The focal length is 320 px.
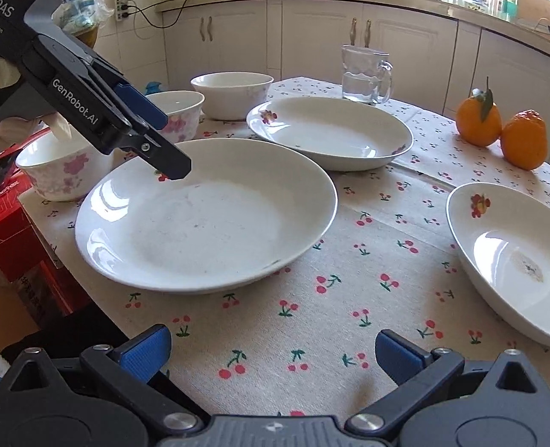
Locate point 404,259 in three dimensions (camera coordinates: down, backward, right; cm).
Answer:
(2.4, -20.8, 9.0)

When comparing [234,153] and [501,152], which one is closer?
[234,153]

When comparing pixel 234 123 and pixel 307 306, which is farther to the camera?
pixel 234 123

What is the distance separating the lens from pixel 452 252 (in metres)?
0.215

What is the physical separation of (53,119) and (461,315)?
291 mm

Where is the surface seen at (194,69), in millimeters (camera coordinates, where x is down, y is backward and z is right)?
(-898, -1643, -456)

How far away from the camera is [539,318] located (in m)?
0.155

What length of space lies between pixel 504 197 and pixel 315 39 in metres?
1.207

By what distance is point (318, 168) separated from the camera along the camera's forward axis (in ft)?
0.773

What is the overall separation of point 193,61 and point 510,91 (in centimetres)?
157.1

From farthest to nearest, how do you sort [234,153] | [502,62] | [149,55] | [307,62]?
[149,55], [307,62], [502,62], [234,153]

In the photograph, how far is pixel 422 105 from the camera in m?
1.070

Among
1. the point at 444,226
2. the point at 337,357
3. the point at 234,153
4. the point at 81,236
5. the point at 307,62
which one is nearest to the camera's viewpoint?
the point at 337,357

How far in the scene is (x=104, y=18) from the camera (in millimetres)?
921

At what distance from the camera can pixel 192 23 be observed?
146.2 centimetres

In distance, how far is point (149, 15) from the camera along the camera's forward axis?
1.442m

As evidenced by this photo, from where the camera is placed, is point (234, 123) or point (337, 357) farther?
point (234, 123)

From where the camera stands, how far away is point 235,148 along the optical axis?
0.905 ft

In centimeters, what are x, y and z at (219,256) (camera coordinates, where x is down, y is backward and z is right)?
(2.1, -20.6, -3.7)

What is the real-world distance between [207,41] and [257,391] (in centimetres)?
175.0

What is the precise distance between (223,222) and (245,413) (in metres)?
0.142

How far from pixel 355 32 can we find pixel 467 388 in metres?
1.307

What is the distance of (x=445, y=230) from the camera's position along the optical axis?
0.238m
